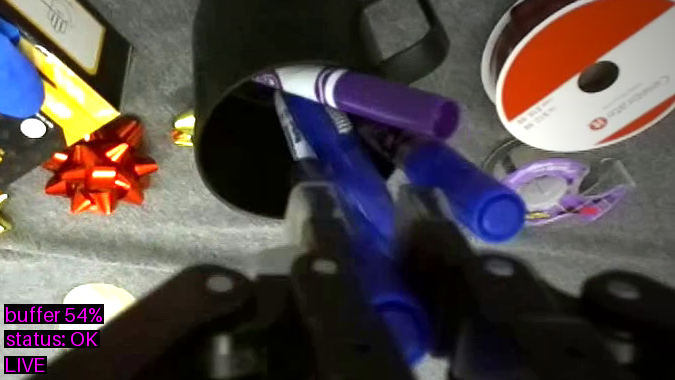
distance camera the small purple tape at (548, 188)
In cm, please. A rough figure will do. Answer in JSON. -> {"answer_cm": 45}
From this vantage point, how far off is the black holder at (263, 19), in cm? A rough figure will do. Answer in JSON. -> {"answer_cm": 27}
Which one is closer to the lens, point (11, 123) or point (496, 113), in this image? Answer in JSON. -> {"answer": "point (11, 123)"}
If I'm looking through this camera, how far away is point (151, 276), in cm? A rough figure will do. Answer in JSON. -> {"answer_cm": 50}
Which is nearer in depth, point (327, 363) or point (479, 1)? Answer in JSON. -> {"answer": "point (327, 363)"}
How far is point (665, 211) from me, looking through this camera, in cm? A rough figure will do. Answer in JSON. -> {"answer_cm": 51}
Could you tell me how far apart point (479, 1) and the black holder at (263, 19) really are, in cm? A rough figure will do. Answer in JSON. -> {"answer_cm": 15}
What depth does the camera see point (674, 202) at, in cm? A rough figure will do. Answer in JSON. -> {"answer_cm": 51}
